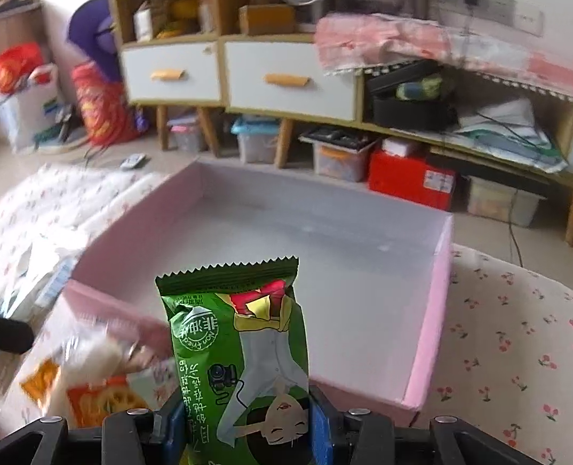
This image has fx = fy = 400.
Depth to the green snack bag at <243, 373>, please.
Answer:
11.1 centimetres
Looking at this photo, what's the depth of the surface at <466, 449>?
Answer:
7.3 centimetres
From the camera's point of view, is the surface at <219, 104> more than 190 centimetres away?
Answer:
no
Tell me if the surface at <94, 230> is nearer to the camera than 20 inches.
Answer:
yes
